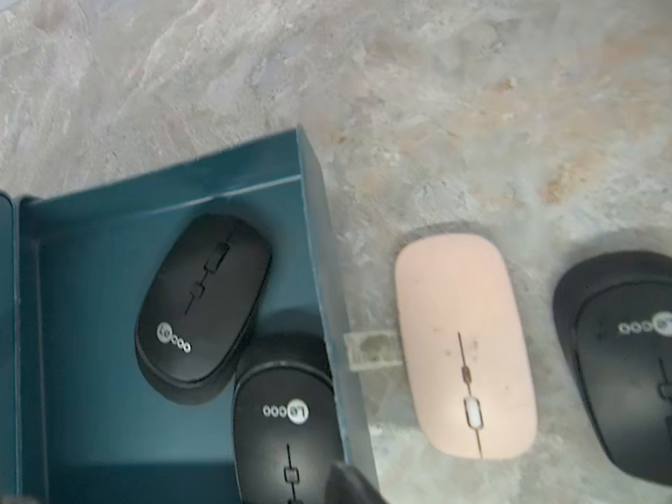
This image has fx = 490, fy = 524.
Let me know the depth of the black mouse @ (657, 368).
28.1 cm
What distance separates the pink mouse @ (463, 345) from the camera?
30.0 cm
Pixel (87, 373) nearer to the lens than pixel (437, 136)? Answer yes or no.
Yes
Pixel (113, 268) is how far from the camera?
28.5 cm
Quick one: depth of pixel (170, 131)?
37.7 cm
